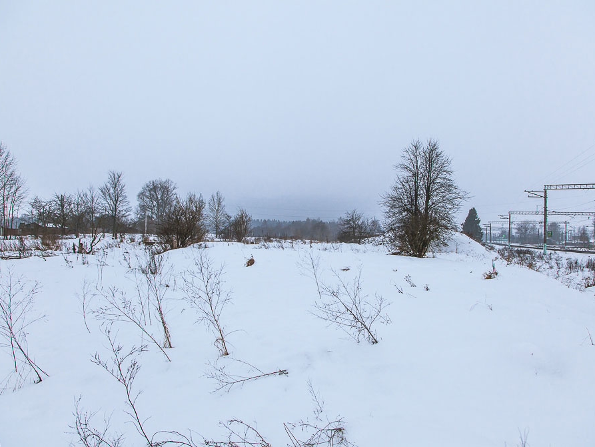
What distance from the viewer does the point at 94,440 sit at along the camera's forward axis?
2.25m

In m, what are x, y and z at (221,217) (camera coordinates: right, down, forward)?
(-13.74, -1.09, 46.87)

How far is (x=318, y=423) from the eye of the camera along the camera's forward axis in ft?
7.24

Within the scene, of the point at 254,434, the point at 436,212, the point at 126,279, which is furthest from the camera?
the point at 436,212

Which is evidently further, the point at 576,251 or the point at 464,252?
the point at 576,251

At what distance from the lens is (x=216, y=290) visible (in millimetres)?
6100

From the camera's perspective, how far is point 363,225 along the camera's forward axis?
118 ft

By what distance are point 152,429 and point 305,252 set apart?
9.71 metres

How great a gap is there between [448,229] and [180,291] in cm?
1445

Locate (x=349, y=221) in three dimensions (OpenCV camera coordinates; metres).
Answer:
(7.21, -0.28, 35.49)

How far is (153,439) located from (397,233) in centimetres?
1481

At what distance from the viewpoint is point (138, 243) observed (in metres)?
18.0

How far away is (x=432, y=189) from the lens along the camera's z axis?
60.0 feet

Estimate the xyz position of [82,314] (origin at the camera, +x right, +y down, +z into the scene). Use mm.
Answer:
(-4211, 1794, 5087)

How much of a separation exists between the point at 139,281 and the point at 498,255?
24.2 meters

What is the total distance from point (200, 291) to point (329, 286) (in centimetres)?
316

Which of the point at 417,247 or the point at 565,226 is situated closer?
the point at 417,247

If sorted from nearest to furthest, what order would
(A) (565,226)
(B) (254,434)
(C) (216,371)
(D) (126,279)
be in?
(B) (254,434)
(C) (216,371)
(D) (126,279)
(A) (565,226)

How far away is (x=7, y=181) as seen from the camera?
27.3m

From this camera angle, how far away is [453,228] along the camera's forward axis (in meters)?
15.4

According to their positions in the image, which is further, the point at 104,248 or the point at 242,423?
the point at 104,248

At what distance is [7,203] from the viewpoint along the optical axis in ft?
91.1

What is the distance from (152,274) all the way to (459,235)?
22.8 meters
